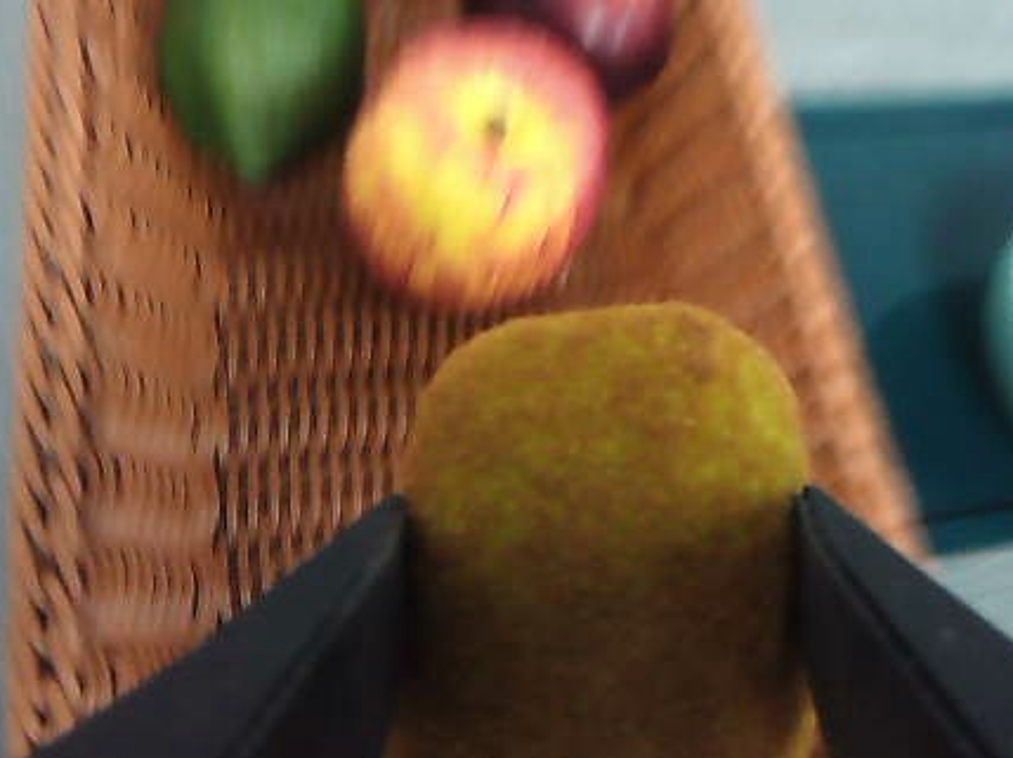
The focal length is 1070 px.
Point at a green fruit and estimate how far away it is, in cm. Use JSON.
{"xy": [265, 5], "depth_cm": 28.8}
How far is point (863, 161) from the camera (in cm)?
39.0
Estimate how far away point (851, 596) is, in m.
0.10
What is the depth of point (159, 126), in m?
0.30
